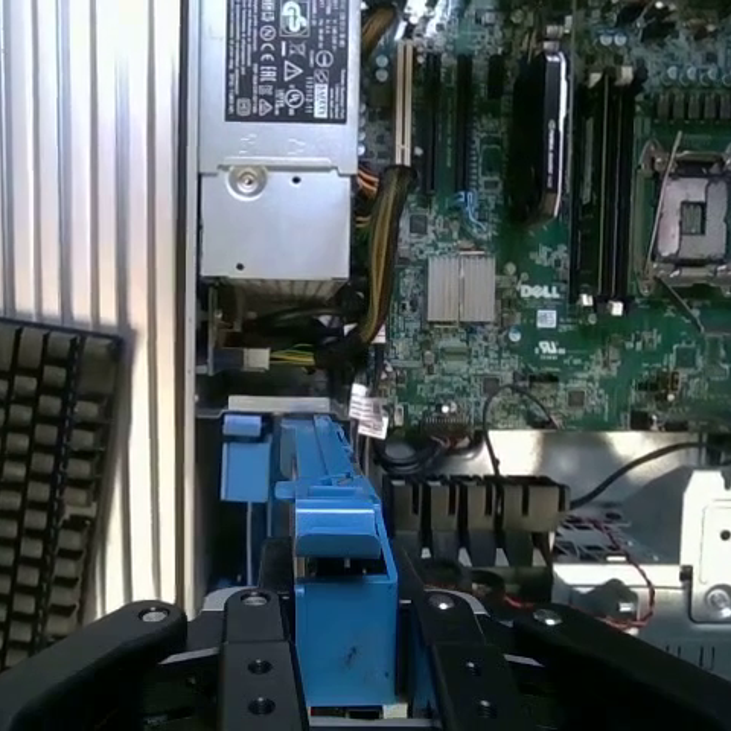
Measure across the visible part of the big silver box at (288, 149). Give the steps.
True size ≈ 6.5 cm
Edges: (198, 149), (355, 149)
Apparent size = 355 − 198 = 157 px
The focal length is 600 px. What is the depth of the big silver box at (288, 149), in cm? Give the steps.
Distance = focal length × true size / apparent size = 600 × 6.5 / 157 = 24.8 cm
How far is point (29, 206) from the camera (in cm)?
41.9
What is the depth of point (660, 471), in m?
0.41
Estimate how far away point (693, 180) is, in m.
0.40
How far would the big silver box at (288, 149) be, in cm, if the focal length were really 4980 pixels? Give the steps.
Distance = focal length × true size / apparent size = 4980 × 6.5 / 157 = 206.2 cm
